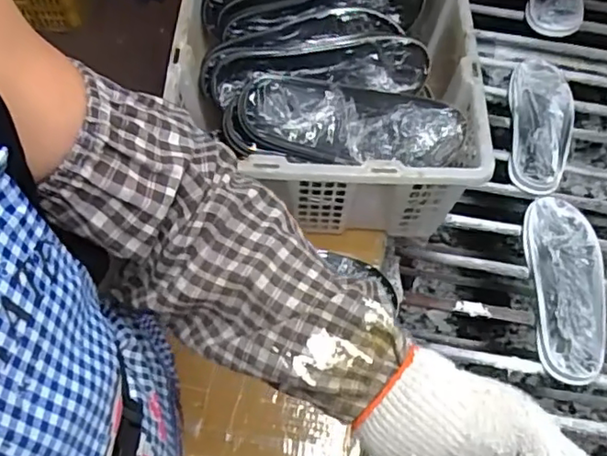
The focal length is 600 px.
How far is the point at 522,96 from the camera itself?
0.941 metres

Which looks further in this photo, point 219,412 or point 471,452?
point 219,412

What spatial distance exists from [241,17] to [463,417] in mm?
556

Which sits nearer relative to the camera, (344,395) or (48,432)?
(48,432)

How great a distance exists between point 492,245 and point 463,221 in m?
0.054

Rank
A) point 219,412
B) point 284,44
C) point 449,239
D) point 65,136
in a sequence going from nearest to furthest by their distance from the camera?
point 65,136, point 219,412, point 284,44, point 449,239

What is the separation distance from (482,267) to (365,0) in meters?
0.371

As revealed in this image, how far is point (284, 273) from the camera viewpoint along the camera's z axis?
39.0 cm

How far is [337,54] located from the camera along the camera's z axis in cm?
67.7

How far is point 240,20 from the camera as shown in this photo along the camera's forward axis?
2.380 ft

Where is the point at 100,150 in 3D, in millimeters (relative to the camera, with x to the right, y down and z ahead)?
(-109, -42, 324)

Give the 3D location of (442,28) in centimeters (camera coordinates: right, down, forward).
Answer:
(18.2, -26.2, 79.1)

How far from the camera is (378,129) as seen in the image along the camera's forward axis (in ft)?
2.135

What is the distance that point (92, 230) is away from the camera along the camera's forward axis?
347 millimetres

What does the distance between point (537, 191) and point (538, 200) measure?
3.8 centimetres

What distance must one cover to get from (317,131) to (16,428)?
44.2cm

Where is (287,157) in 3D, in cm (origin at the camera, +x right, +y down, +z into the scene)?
(-1.6, -7.2, 62.0)

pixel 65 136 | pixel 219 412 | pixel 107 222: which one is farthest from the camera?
pixel 219 412

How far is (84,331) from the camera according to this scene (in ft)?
1.036

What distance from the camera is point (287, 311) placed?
0.381 metres

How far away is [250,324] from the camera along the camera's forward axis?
39.7 cm

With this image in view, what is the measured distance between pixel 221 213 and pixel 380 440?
172mm

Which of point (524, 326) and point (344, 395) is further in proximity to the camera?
point (524, 326)
